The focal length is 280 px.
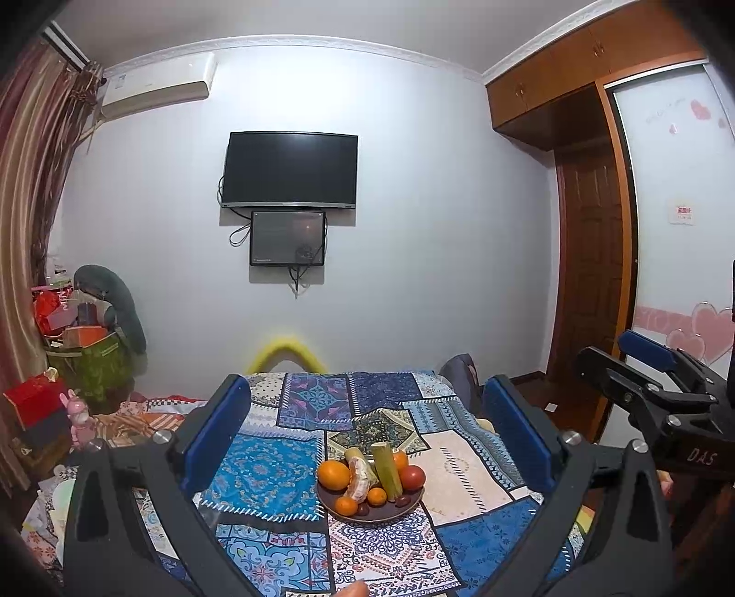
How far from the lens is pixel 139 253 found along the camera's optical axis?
48.19 inches

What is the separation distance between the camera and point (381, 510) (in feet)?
1.258

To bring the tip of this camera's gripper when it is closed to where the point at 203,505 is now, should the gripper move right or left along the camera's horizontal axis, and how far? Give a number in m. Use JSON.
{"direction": "left", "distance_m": 0.281}

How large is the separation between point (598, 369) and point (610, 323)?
81.53 inches

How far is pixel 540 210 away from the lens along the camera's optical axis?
1937 mm

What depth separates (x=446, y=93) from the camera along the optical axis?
1.596 meters

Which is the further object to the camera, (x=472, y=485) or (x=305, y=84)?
(x=305, y=84)

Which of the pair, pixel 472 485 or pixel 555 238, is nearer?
pixel 472 485

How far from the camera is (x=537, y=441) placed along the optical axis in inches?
3.50

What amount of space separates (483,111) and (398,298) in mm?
1587

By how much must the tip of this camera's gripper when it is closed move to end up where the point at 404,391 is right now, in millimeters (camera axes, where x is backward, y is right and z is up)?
(-684, 107, -254)

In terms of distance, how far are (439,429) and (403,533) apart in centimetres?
36.2

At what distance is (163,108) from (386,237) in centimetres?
170.5

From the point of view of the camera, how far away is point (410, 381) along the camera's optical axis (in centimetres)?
86.7

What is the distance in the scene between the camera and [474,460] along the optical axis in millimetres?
514

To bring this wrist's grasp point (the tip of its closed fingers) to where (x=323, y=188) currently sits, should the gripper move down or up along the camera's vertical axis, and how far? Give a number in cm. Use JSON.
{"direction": "up", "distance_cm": 60.9}

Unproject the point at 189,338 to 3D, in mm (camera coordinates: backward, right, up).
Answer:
(-1373, -1025, -243)

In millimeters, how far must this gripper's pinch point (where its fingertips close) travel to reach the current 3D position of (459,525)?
437

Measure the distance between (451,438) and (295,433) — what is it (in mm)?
382

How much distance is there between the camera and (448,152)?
5.429 feet

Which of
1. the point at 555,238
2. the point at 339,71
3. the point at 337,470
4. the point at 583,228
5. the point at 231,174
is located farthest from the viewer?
the point at 555,238

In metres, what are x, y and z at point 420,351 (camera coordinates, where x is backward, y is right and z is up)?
(-1.773, 0.331, -0.355)

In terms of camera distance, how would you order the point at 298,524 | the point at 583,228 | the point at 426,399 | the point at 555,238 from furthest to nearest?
the point at 555,238
the point at 583,228
the point at 426,399
the point at 298,524

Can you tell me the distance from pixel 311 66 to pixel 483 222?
1.563m

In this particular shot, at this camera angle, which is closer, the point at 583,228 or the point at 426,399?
the point at 426,399

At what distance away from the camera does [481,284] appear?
183.7cm

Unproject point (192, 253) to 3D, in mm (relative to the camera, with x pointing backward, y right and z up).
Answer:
(-1331, -973, 237)
